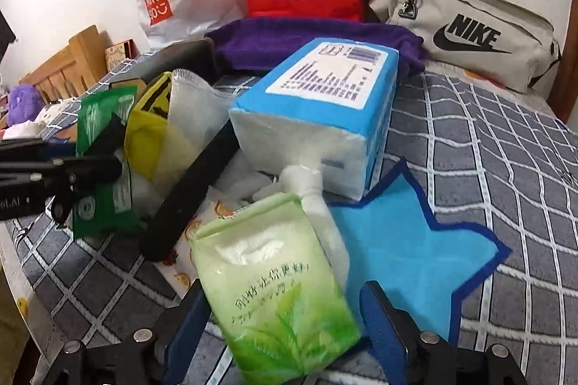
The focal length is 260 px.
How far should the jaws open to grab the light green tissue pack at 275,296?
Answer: 4.9 cm
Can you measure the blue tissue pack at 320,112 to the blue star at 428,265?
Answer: 10.5 cm
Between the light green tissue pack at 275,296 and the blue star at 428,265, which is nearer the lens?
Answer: the light green tissue pack
